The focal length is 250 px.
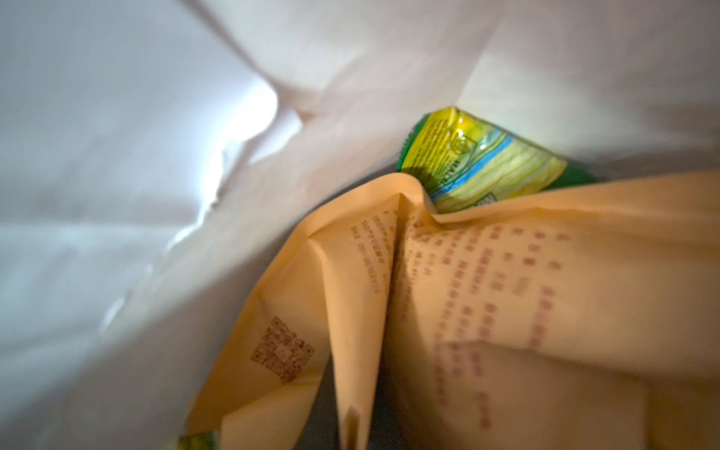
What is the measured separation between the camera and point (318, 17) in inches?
2.02

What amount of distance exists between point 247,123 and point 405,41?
4.2cm

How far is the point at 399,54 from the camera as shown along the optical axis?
0.063m

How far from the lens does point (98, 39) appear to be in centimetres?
4.1

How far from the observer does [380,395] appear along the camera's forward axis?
6.9cm

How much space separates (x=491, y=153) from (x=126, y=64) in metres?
0.100

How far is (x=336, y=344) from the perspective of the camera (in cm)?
7.8

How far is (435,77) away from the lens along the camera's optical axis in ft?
0.247

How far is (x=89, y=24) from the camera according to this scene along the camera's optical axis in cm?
3.9

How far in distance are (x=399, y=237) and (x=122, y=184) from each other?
0.275ft

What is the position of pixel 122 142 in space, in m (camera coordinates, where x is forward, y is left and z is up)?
(0.049, 0.045, 0.013)

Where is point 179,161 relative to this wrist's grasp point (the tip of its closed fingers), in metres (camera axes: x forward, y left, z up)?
(-0.038, 0.037, 0.061)

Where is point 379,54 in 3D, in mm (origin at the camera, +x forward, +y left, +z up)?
(61, -7, 36)

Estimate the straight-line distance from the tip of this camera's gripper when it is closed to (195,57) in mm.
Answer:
95

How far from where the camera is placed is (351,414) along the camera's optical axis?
63mm

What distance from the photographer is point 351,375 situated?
7.1 cm

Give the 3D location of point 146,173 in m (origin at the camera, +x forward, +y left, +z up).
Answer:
(0.054, 0.044, 0.008)

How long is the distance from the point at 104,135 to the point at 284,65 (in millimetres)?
37

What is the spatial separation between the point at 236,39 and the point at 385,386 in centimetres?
9.6

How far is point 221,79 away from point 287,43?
15mm
